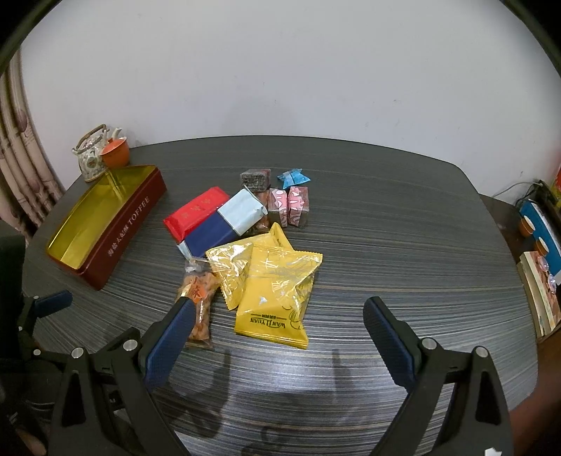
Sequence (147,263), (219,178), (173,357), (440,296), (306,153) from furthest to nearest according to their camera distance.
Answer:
(306,153)
(219,178)
(147,263)
(440,296)
(173,357)

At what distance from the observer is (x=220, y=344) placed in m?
0.189

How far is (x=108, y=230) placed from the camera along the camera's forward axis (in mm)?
237

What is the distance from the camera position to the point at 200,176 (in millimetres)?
383

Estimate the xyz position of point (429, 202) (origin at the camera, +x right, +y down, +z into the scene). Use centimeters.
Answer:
(27.4, -6.1, 32.3)

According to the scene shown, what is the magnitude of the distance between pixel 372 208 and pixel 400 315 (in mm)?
172

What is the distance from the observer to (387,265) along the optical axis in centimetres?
24.4

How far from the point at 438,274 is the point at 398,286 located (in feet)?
0.235

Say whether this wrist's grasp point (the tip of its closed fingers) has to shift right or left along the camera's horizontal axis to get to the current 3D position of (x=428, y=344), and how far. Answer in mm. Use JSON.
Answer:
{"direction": "right", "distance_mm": 57}

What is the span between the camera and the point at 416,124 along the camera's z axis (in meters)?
0.393

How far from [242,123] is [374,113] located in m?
0.315

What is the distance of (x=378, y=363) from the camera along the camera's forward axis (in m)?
0.169

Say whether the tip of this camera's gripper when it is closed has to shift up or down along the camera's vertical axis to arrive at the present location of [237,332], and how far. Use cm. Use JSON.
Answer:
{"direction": "down", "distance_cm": 5.4}

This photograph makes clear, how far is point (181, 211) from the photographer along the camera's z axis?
29.8cm

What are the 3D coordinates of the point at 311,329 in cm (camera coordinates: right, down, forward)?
(3.3, 9.2, 19.9)

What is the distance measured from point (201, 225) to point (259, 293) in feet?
0.419

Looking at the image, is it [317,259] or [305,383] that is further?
[317,259]

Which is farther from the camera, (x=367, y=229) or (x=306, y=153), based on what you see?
(x=306, y=153)

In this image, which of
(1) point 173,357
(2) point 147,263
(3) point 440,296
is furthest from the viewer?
(2) point 147,263

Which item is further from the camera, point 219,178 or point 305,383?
point 219,178

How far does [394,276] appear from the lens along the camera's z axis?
0.767 feet

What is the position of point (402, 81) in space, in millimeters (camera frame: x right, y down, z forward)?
(269, -337, 324)

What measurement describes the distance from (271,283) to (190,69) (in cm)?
50.6

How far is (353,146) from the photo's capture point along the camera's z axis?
45.3 cm

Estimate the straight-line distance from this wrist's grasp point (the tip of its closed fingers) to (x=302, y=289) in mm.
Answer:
72

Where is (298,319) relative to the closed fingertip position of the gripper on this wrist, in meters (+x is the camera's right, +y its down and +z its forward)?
(0.016, 0.036, 0.051)

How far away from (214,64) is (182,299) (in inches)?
19.70
